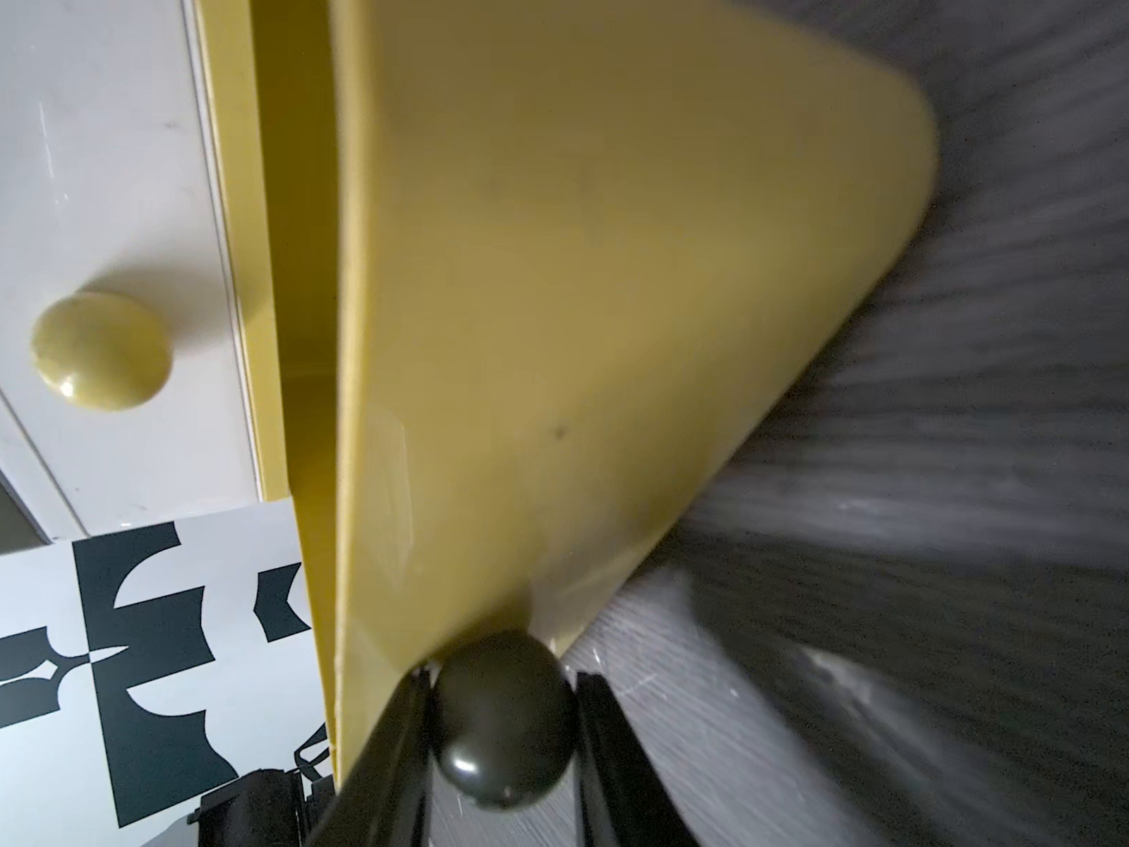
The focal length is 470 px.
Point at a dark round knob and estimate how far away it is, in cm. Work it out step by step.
Position in the image: (501, 716)
Opposite edges: (432, 745), (574, 698)
Size in the image = √((574 - 432)² + (745 - 698)²) = 150 px
Physical size ≈ 2.6 cm
Distance from the camera = focal length × physical size / size in the image = 470 × 2.6 / 150 = 8.1 cm
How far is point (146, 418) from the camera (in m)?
0.155
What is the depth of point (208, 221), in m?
0.121
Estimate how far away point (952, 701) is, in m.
0.061
